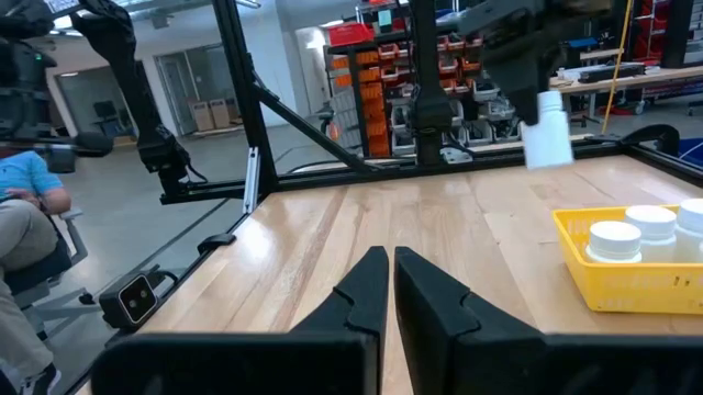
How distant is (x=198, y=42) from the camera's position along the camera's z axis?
4.578 m

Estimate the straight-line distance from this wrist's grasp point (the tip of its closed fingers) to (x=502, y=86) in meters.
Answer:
0.287

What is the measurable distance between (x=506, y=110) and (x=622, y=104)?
97.07 inches

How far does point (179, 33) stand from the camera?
4.554m

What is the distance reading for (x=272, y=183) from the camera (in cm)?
79.9

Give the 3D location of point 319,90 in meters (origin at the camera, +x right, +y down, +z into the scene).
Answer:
(-0.428, -1.405, 4.602)

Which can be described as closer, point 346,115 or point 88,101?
point 346,115

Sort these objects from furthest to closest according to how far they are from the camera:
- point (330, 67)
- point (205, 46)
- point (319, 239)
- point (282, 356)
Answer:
point (205, 46) > point (330, 67) > point (319, 239) > point (282, 356)

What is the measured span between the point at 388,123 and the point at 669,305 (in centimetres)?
244.7

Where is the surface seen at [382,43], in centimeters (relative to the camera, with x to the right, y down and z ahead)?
(21.0, -106.9, 243.3)

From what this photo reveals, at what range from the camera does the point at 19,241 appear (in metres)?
1.363

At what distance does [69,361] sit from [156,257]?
0.977 metres

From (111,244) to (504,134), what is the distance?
2961 millimetres

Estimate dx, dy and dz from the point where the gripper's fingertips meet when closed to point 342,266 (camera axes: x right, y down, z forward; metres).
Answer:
(-0.024, 0.069, 0.357)

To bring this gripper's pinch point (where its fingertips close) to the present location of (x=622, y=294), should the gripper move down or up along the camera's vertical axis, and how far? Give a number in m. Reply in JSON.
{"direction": "down", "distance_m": 0.064}

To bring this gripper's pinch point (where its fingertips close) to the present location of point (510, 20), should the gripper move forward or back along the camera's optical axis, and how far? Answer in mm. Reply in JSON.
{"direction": "forward", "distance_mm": 199}

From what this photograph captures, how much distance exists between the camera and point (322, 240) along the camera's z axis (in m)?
0.547

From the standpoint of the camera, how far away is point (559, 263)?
1.283ft

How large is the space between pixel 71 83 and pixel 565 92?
5493mm

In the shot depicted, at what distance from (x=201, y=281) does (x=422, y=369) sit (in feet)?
1.553

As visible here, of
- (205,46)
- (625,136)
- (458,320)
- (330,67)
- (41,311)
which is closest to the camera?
(458,320)

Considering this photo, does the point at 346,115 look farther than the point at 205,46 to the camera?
No

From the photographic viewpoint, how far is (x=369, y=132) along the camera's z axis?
2.708m

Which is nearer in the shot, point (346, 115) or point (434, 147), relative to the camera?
point (434, 147)

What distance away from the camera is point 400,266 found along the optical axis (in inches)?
3.56

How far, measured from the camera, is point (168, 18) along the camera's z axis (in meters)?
4.500

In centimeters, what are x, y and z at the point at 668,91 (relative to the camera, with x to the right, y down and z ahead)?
(332.9, -113.3, 371.1)
